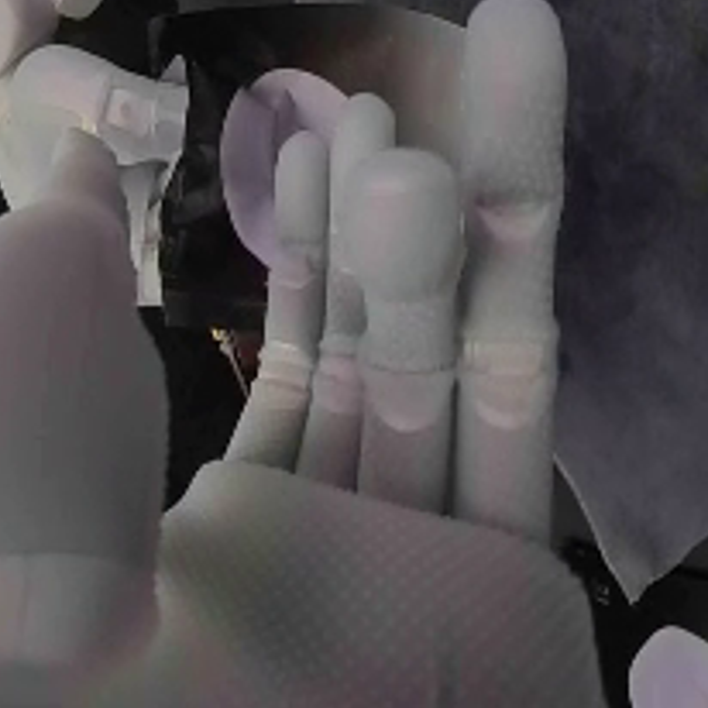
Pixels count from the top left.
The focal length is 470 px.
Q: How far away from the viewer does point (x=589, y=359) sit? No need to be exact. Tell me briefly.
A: In camera coordinates, point (x=589, y=359) has a depth of 7 inches.
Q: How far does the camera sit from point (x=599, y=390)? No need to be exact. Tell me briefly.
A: Seen from the camera, point (x=599, y=390) lies at a depth of 7 inches.
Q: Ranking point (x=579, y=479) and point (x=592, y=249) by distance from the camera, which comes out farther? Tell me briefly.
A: When point (x=579, y=479) and point (x=592, y=249) are compared by camera distance, the farther is point (x=579, y=479).
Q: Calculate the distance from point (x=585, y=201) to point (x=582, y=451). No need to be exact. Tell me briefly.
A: Taking depth into account, point (x=585, y=201) and point (x=582, y=451) are 4 inches apart.
